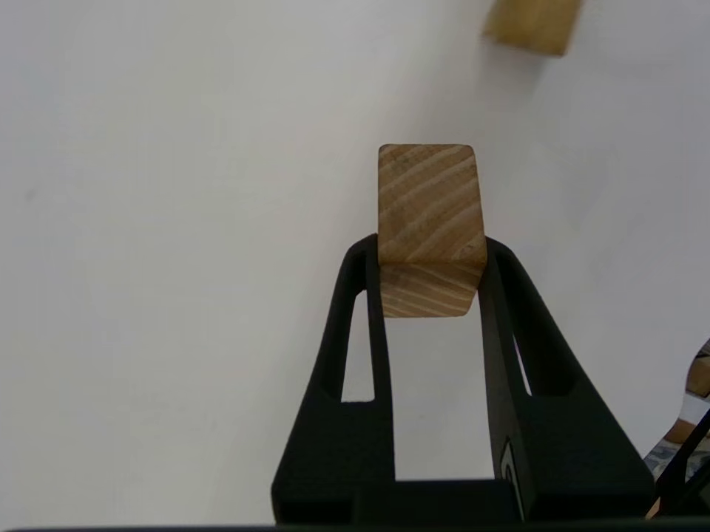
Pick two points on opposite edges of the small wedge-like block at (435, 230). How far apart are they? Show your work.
Real size ≈ 2.6 cm
Edge pixels: (378, 230), (484, 230)
Size in the image = 484 - 378 = 106 px
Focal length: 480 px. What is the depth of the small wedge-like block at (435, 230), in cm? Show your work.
Depth = focal length * real size / size in the image = 480 * 2.6 / 106 = 11.8 cm
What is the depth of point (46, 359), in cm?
32.9
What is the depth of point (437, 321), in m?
0.30
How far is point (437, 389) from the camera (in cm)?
32.6
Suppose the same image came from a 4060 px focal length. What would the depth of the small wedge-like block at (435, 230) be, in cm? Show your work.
Depth = focal length * real size / size in the image = 4060 * 2.6 / 106 = 99.6 cm
